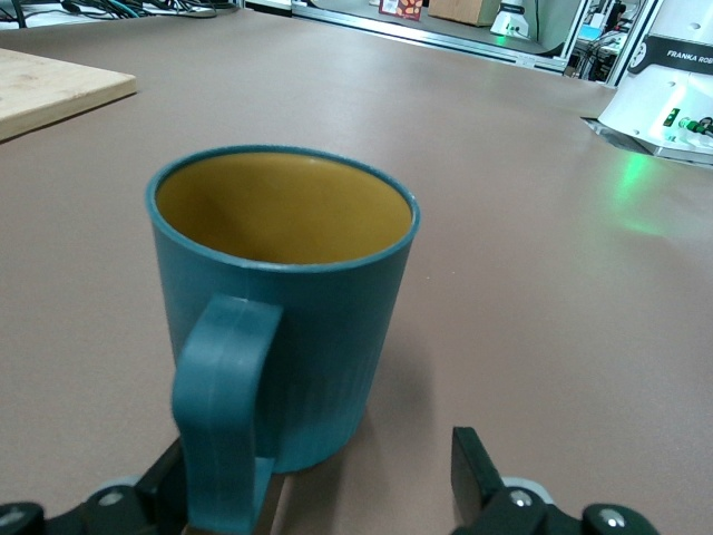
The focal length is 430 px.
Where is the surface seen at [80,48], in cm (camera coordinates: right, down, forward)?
(-40.8, -32.7, 62.6)

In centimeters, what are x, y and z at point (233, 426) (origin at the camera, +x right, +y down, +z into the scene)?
(-2.7, 3.3, 9.1)

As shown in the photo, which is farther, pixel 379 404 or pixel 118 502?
pixel 379 404

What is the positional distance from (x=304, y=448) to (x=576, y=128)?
2.509 ft

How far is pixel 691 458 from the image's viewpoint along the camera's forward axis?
0.194m

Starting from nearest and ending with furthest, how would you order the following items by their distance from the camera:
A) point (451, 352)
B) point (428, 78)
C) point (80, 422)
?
point (80, 422) < point (451, 352) < point (428, 78)

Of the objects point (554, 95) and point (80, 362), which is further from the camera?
point (554, 95)

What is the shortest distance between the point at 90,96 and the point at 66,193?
193 mm

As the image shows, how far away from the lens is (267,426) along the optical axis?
0.131 meters

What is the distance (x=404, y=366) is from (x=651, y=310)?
19.4 cm

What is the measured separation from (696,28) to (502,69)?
581 mm

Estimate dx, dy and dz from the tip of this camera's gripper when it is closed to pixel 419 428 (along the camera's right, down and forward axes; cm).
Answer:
(3.6, 0.5, 2.0)

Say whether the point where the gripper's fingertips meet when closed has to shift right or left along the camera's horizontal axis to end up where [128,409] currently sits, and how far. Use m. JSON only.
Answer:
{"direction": "left", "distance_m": 0.081}

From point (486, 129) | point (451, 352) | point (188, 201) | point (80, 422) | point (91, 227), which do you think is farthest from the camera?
point (486, 129)

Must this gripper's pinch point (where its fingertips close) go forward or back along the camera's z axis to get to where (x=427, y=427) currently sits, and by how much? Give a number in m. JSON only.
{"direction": "forward", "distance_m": 0.021}

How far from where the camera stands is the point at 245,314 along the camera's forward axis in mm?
100

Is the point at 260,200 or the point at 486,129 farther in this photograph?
the point at 486,129

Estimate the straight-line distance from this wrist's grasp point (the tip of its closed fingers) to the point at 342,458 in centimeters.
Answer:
1.1

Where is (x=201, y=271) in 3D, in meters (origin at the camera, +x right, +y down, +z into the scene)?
(-0.038, 0.000, 0.102)

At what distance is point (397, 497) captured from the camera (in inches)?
6.22

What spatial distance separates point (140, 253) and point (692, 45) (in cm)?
81.4

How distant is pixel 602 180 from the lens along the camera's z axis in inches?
20.31

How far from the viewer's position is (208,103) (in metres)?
0.514

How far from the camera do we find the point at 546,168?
0.518 metres

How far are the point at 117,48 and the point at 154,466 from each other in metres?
0.749

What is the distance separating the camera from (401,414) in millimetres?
189

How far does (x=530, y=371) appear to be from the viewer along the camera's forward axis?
0.223 m
